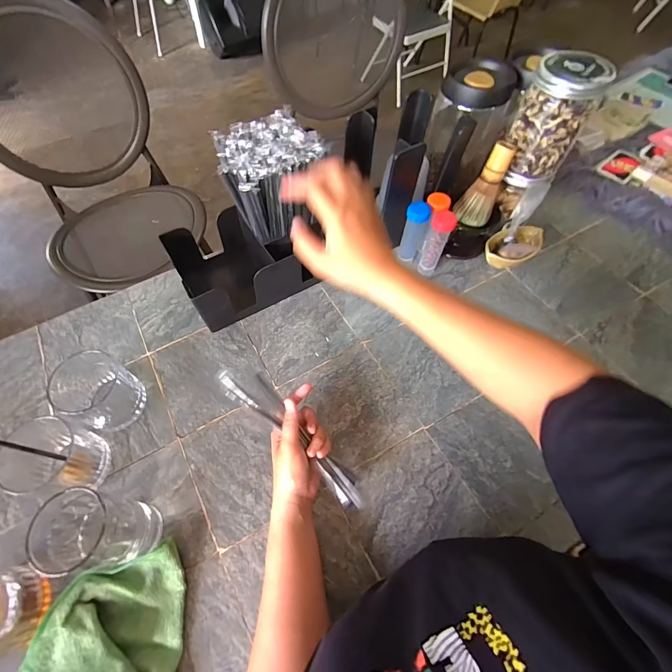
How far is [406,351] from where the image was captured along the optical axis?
55.4 centimetres

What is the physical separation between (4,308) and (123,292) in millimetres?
1831

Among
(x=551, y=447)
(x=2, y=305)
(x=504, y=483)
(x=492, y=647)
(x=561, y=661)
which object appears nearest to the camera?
(x=561, y=661)

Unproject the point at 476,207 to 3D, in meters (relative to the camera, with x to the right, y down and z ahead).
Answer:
(0.218, -0.206, 0.584)

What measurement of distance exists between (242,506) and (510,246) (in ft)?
1.83

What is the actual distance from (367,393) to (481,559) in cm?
26.3

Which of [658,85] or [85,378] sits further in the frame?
[658,85]

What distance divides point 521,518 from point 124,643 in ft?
1.50

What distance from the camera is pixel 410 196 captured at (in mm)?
567

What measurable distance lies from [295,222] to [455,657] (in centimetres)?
36.1

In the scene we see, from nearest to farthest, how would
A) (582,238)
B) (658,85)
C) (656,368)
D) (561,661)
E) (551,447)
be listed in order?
(561,661)
(551,447)
(656,368)
(582,238)
(658,85)

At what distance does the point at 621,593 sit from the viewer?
208mm

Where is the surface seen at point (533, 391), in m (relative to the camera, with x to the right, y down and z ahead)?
(0.174, 0.049, 0.337)

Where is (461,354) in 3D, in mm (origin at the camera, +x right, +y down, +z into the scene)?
(119, 17, 357)

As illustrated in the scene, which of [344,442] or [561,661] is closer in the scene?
[561,661]

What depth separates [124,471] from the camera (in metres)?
0.45

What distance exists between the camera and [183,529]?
1.372 ft

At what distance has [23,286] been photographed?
1.83 m

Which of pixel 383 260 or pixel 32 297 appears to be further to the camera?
pixel 32 297

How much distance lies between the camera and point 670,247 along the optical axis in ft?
2.27

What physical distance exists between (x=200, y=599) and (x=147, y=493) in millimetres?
137

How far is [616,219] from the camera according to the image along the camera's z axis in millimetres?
715

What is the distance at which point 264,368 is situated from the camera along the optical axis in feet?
1.72
